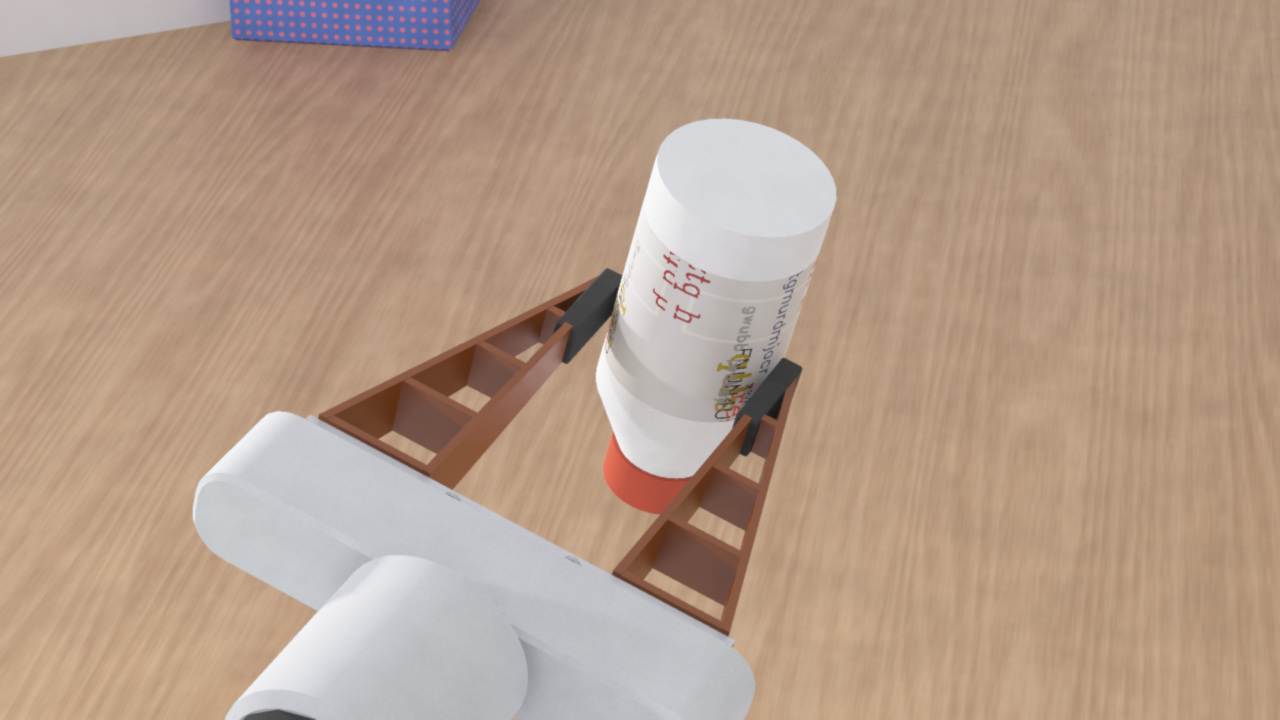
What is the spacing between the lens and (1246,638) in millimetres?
2357

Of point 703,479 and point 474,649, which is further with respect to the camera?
point 703,479

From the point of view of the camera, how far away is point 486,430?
2.738 ft

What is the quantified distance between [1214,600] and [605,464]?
5.113 ft

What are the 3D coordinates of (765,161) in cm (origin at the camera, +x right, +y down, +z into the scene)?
(3.3, -5.2, 85.5)

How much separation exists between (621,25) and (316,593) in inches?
106.48

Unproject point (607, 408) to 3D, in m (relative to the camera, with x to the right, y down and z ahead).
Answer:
(-0.009, 0.013, 0.887)

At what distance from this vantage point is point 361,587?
759 mm

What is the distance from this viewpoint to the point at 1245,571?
2.441 metres

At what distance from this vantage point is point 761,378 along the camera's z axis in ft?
2.856

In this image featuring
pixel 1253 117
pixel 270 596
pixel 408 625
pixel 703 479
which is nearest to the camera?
pixel 408 625

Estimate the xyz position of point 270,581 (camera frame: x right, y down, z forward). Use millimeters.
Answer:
(-90, 54, 797)

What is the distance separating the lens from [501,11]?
11.498 feet

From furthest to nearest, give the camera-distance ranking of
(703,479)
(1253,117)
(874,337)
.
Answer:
(1253,117) > (874,337) > (703,479)

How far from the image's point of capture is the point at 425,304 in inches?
112.64

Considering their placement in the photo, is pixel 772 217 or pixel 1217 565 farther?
pixel 1217 565

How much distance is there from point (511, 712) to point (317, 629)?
52 millimetres

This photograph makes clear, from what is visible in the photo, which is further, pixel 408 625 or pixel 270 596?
pixel 270 596

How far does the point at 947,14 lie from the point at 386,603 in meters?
2.795

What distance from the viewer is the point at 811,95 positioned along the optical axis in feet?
10.779

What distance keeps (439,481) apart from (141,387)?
1942 millimetres

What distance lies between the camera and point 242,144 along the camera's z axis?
3184mm

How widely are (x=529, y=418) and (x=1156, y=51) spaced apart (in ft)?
3.344
